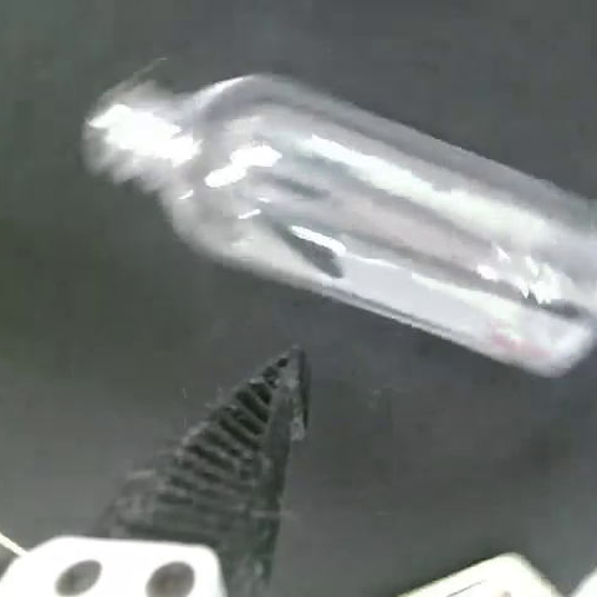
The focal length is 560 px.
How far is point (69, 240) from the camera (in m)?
0.15
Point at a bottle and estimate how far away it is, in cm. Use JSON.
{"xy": [310, 192], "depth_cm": 14.4}
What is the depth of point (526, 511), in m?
0.19
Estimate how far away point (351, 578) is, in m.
0.21
